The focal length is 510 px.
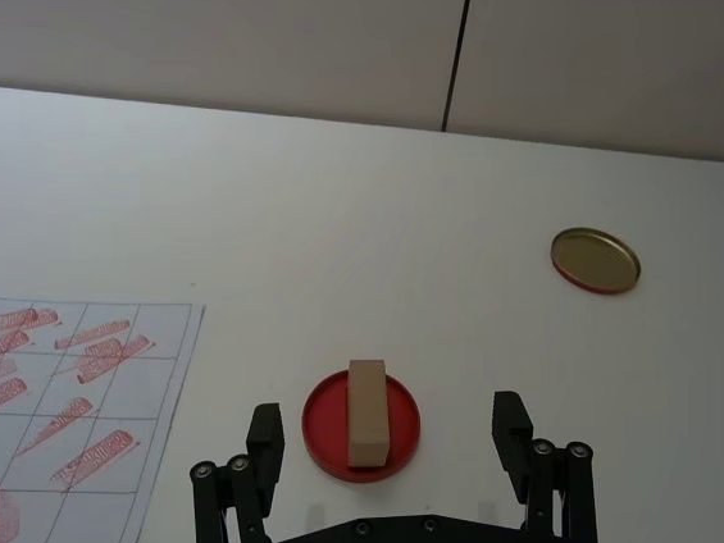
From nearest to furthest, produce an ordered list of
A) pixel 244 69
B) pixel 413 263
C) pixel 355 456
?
pixel 355 456
pixel 413 263
pixel 244 69

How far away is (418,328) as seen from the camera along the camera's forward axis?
1.086 ft

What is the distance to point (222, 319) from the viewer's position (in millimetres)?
327

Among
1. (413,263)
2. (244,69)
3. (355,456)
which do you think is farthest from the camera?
(244,69)

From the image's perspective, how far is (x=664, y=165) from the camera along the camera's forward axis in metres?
0.476

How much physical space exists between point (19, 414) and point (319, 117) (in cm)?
35.3

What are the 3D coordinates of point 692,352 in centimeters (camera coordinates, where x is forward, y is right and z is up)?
(33.3, 22.6, -5.6)

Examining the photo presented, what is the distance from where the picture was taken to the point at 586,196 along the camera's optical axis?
0.430 metres

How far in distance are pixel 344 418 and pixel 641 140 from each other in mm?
418

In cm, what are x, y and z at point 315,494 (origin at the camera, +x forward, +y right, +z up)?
(26.9, -2.5, -12.1)

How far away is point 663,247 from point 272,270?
30.8 cm

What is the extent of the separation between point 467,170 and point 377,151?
81mm

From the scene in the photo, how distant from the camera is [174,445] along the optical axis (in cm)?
27.5

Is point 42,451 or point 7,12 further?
point 7,12

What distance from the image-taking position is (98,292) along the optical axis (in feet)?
1.099

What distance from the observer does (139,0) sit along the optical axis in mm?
446

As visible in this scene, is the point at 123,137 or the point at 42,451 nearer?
the point at 42,451

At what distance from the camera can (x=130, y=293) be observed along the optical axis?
1.103 ft

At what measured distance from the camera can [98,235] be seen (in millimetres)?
366

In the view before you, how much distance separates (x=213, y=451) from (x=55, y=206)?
9.26 inches

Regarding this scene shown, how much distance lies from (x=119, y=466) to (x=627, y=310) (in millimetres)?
338

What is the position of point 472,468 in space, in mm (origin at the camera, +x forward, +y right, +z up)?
(282, 63, -112)

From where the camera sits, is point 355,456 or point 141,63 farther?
point 141,63
